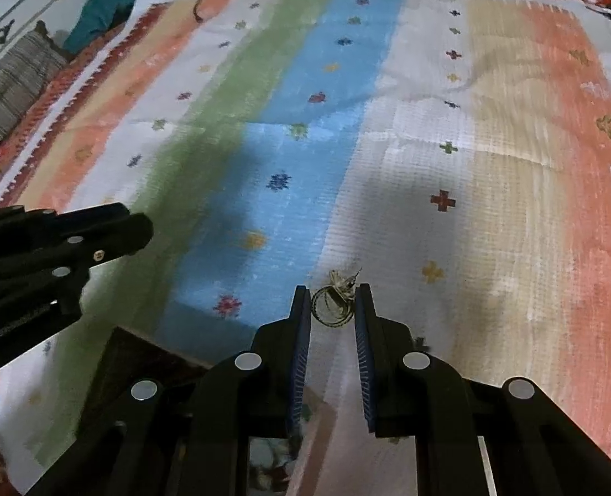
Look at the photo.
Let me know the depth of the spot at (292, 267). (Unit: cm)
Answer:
around 25.7 cm
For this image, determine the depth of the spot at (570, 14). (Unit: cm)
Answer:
around 33.2 cm
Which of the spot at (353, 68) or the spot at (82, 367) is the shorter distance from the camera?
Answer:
the spot at (82, 367)
